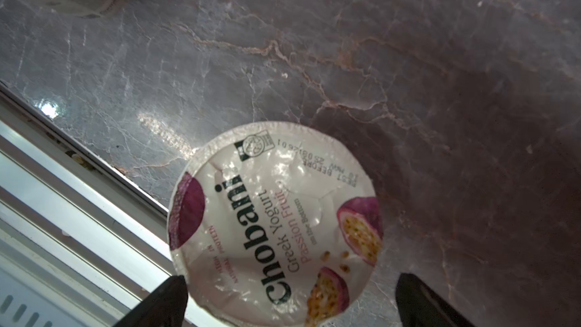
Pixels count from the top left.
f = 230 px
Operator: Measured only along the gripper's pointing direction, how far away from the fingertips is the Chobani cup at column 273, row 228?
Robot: 0.006 m
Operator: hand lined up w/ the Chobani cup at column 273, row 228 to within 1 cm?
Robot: no
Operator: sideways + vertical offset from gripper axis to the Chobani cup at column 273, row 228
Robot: left: 0.006 m and up: 0.025 m
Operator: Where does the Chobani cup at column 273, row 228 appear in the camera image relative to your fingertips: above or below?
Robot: above
